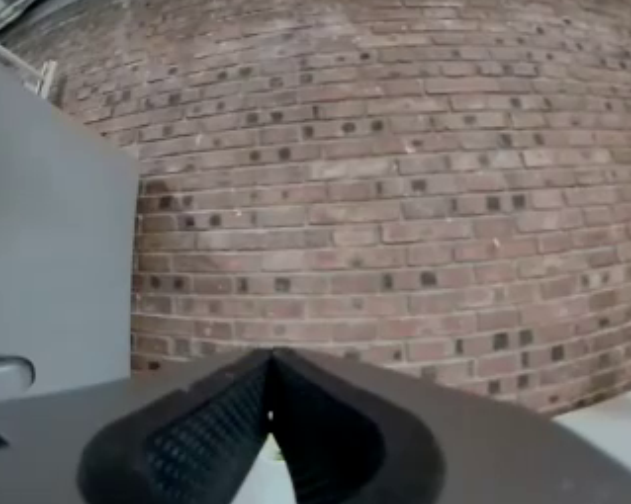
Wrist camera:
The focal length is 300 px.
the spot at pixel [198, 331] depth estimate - 775 mm
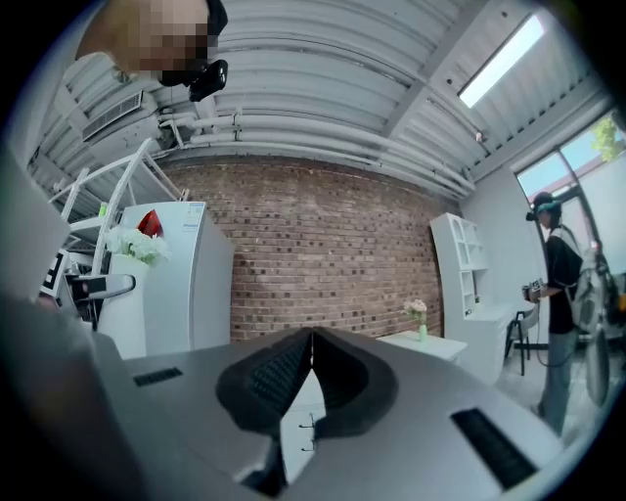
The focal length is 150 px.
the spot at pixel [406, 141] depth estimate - 1464 mm
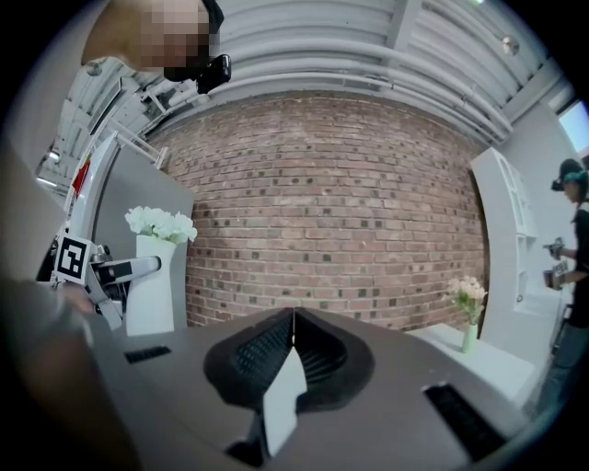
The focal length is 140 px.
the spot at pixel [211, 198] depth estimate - 781 mm
